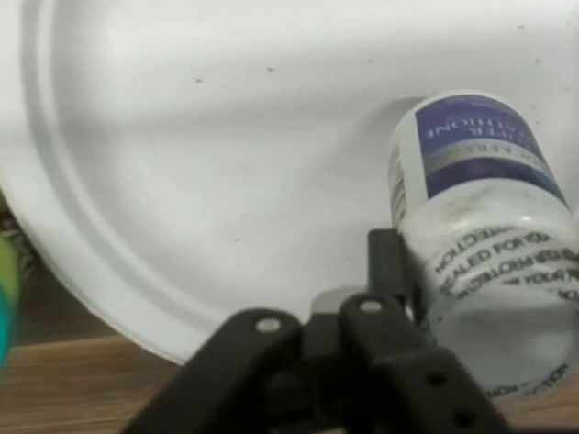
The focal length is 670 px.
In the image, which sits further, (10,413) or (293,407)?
(10,413)

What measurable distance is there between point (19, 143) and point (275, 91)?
0.078 m

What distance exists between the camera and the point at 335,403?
4.72 inches

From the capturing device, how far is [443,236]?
14.5 cm

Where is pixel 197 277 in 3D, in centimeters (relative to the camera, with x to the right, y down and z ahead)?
(-3.1, 2.1, 24.1)

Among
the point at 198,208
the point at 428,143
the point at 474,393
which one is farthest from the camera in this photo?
the point at 198,208

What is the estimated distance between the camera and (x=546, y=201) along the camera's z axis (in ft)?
0.484

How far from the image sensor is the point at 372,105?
8.69 inches

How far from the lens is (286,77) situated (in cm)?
21.8

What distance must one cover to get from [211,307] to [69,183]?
6.3 cm

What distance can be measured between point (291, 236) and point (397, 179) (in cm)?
6.6

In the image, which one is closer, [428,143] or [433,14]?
[428,143]

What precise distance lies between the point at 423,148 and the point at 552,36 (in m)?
0.072

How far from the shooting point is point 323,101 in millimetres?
221

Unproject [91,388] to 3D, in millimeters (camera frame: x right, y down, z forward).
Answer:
(-75, 65, 272)

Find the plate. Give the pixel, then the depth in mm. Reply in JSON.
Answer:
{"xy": [312, 11], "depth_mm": 208}

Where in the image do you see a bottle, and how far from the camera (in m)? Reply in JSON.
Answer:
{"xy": [489, 236], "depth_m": 0.139}

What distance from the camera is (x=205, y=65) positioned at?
216 mm

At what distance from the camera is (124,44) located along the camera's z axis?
21.3 centimetres
